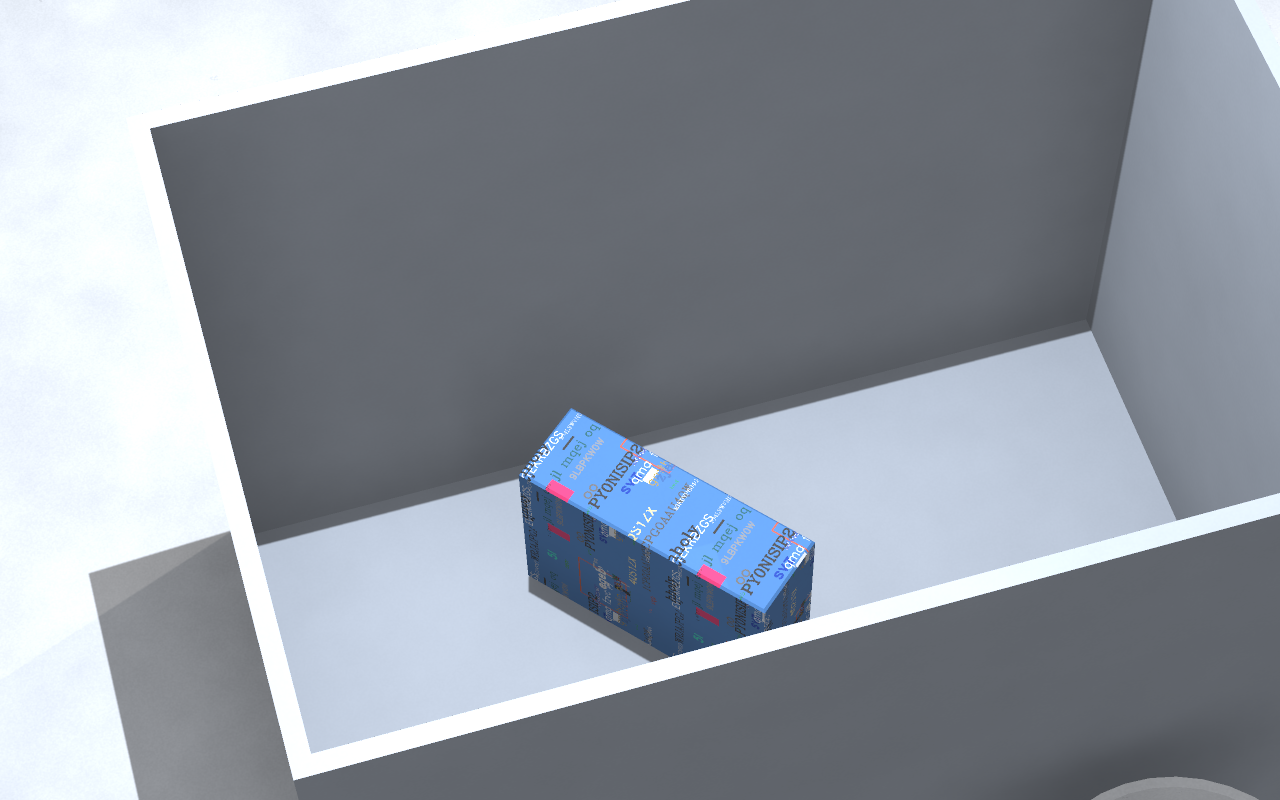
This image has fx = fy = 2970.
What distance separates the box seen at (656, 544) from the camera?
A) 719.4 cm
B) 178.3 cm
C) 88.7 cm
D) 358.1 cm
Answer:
C
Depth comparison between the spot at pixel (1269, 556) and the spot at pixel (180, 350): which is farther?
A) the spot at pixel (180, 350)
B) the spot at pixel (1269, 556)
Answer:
A
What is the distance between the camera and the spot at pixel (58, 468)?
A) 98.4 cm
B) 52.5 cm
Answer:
A
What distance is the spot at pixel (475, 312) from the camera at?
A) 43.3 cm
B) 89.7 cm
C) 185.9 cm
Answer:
B
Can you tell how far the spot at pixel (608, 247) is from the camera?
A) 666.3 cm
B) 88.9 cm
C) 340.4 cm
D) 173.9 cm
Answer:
B
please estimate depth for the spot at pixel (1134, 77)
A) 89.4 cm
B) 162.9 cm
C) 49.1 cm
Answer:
A
